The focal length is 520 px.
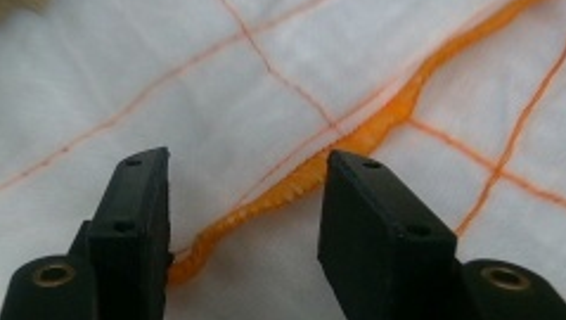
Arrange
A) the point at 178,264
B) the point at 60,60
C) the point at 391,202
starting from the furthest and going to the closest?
the point at 60,60
the point at 178,264
the point at 391,202

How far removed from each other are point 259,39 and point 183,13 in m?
0.03

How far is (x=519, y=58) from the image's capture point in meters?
0.16

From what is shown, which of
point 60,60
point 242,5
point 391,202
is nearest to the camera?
point 391,202

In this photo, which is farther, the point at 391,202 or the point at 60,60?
the point at 60,60

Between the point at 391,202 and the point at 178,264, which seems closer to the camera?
the point at 391,202

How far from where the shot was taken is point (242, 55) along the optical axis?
0.490ft

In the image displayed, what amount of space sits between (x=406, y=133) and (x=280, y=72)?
38 millimetres

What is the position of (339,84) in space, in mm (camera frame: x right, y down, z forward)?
(15, -21, 149)

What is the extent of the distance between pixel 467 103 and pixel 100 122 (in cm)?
10.0

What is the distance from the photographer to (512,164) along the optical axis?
14.2cm

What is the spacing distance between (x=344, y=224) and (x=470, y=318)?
26 millimetres

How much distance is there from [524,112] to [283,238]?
3.07 inches

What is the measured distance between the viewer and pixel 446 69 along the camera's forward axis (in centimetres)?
15.6

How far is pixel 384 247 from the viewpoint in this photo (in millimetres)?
74

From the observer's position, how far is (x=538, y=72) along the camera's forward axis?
16.1 centimetres

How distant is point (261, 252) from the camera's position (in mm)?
119

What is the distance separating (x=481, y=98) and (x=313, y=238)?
0.215ft

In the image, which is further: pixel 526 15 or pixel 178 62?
pixel 526 15

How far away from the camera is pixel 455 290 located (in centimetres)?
7.1

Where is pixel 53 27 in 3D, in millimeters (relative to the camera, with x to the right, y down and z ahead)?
(-69, -40, 146)

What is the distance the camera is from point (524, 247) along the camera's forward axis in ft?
0.43

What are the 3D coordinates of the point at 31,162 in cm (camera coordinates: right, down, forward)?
(-6.3, 0.1, 12.2)
